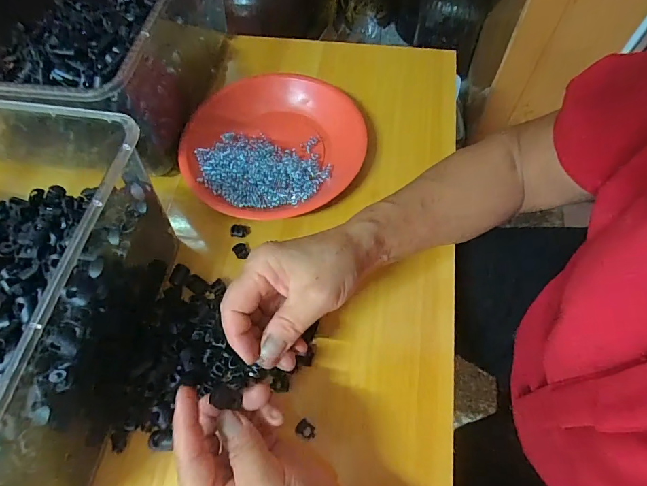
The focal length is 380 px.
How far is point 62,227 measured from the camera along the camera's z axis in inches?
13.77

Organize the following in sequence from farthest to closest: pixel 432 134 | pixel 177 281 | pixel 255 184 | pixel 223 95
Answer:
pixel 432 134 → pixel 223 95 → pixel 255 184 → pixel 177 281

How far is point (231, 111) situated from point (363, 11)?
3.323 feet

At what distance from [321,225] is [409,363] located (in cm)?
16.0

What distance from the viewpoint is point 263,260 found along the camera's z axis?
25.3cm

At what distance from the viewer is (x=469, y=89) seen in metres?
1.13

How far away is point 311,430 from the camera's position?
0.31 meters

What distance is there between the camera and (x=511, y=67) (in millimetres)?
699

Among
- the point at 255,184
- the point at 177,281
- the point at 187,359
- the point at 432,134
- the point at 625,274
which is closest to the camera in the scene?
the point at 625,274

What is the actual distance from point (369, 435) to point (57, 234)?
0.32 meters

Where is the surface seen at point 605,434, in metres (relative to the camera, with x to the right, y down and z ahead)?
(0.173, 0.117, 0.235)

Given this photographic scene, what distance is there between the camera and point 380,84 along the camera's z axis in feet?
1.79

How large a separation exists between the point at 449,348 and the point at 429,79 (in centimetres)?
37.9

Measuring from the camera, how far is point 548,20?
619 millimetres

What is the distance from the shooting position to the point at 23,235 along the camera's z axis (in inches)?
13.55

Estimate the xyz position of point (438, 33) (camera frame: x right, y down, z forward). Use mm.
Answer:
(307, -558, 1021)

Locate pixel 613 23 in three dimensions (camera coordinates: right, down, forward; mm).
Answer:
(481, -364, 637)

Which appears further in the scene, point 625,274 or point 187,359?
point 187,359

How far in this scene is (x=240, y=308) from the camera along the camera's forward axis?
25.0 centimetres

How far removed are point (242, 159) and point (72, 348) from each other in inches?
9.31

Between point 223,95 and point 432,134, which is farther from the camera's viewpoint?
point 432,134

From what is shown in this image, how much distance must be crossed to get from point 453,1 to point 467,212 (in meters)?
0.82

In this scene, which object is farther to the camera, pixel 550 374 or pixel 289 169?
pixel 289 169
